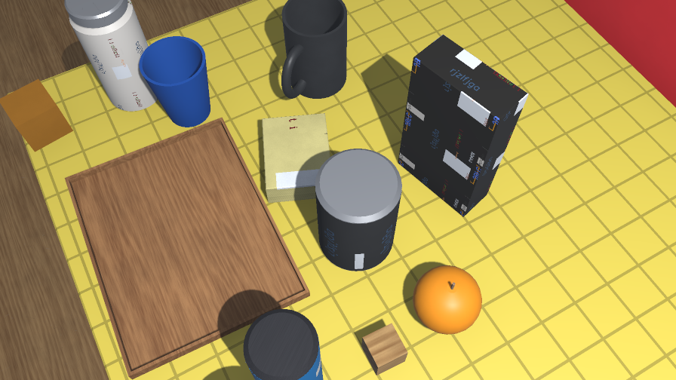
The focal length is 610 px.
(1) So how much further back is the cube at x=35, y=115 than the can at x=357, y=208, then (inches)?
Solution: 5.1 inches
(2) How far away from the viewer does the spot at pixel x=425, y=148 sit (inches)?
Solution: 23.4 inches
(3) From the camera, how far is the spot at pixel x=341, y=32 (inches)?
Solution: 24.9 inches
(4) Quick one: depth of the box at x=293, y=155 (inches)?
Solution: 24.8 inches
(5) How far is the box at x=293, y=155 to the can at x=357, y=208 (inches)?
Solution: 5.7 inches
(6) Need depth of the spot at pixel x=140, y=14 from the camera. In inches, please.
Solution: 77.9 inches
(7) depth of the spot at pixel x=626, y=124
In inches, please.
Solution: 26.9 inches
